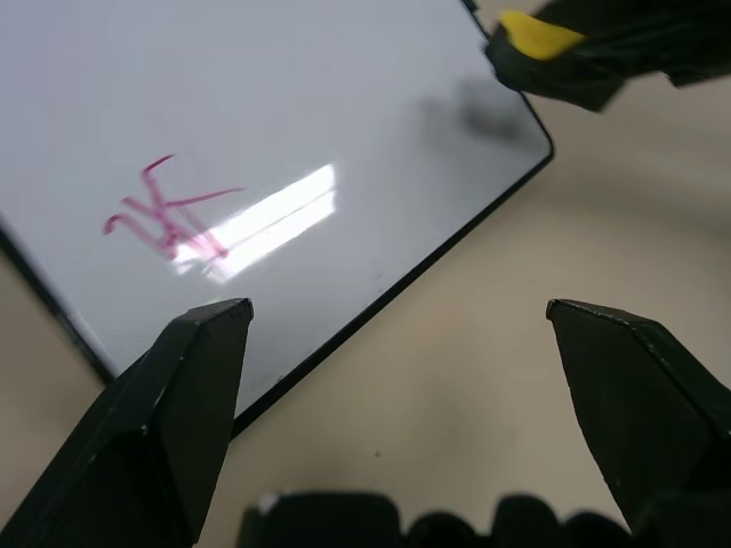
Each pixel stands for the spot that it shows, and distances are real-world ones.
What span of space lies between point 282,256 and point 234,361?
83 millimetres

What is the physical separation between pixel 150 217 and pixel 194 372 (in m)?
0.097

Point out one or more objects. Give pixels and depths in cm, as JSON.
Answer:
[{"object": "squiggle", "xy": [166, 218], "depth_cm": 15.1}]

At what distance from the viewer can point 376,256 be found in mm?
192

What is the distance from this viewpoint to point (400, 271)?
0.642ft

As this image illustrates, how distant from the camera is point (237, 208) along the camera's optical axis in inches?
6.47

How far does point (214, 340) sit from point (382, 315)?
0.109 m

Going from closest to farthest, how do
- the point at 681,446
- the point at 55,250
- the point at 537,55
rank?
the point at 681,446 < the point at 55,250 < the point at 537,55

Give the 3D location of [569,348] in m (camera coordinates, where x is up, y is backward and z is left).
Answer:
(-0.015, -0.095, -0.043)

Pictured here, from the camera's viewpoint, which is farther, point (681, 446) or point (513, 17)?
point (513, 17)

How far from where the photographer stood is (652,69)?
17.8 cm

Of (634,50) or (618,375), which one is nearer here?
(618,375)

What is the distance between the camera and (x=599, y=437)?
81 mm

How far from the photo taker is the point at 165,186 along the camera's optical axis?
0.502ft

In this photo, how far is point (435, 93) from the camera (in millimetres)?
234

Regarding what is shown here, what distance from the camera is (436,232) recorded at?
0.212 m

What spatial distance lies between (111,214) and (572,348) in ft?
0.452

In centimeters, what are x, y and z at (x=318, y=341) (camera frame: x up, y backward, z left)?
(-2.5, -16.8, 1.8)
